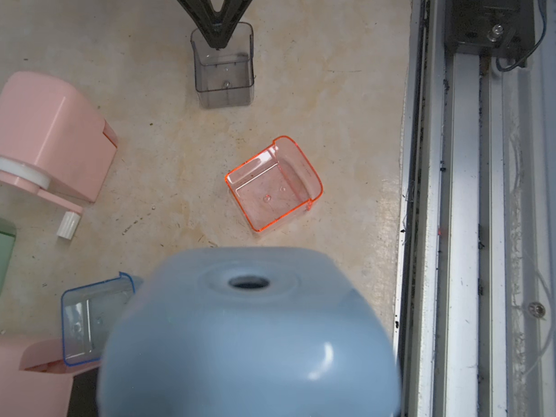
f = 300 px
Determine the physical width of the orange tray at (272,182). 6.8cm.
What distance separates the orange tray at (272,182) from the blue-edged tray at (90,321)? 17.5cm.
